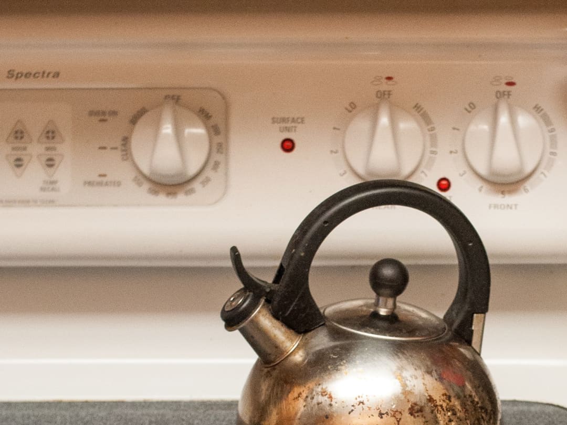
Measured from the camera, the stainless steel tea kettle near (365,381) is 94.6 centimeters away.
The z-distance from the camera to the kettle lid near (387,309) is 98.8 centimeters.
The range from the camera to the spot at (527,141) is 108.2 centimeters.
From the viewpoint of this photo, the spot at (321,124) is 110.1 centimeters away.
